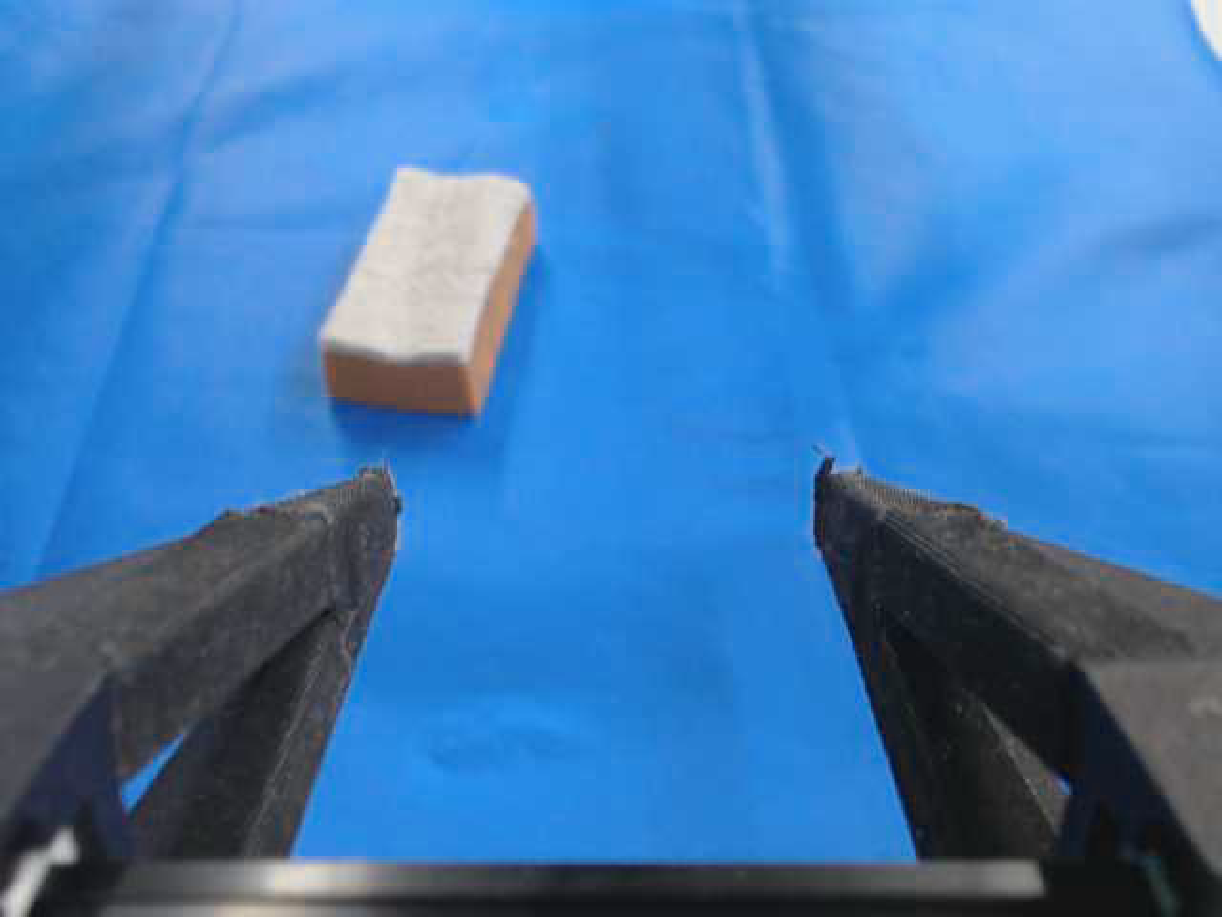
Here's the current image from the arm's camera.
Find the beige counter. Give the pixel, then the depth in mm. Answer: I can't find the beige counter in this picture.
small rectangular sponge visible? Yes or no? Answer: Yes.
Find the blue cloth-covered counter and give the pixel. Answer: (631, 631)
